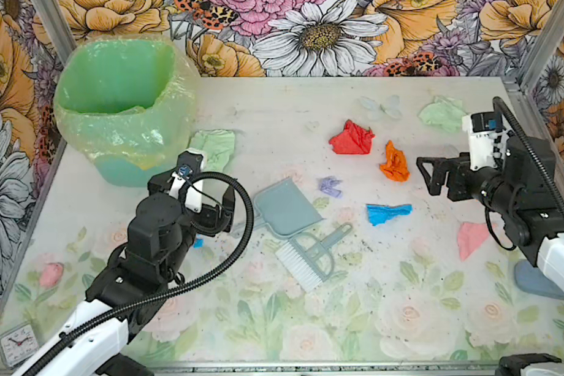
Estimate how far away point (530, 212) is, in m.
0.619
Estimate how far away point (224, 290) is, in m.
0.881
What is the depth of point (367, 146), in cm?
108.1
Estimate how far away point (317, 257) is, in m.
0.923
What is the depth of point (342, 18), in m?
1.123
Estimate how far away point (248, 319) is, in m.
0.848
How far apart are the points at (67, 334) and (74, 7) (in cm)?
80.4
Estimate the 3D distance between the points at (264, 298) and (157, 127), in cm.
37.4
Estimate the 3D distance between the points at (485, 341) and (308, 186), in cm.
44.2
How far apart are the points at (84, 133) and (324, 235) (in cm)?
50.3
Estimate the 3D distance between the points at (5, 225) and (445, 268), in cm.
87.2
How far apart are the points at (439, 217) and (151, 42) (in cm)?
69.9
